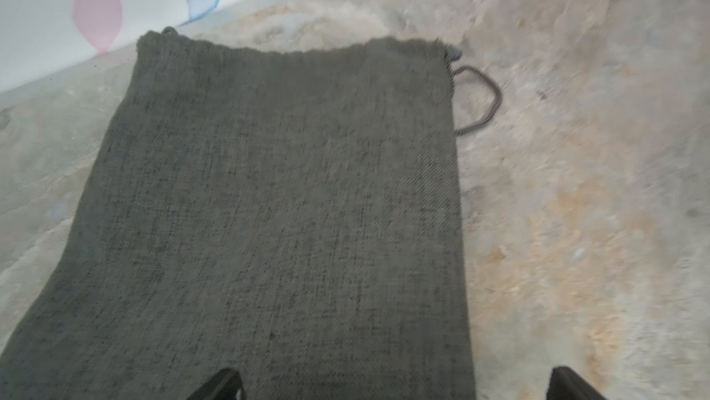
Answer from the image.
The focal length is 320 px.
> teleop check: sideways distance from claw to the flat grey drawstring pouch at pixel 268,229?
I'd say 0.065 m to the left.
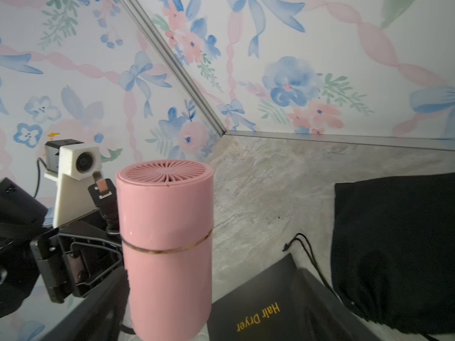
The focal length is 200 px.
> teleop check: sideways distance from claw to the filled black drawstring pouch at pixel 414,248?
I'd say 0.247 m to the right.
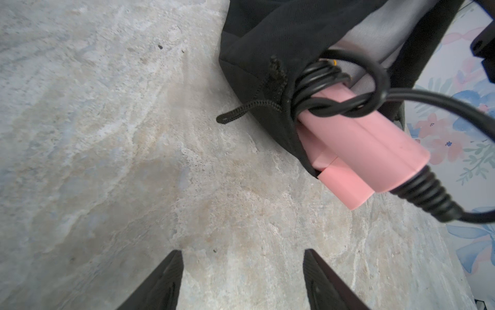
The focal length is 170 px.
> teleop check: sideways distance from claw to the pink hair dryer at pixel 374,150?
I'd say 0.078 m to the right.
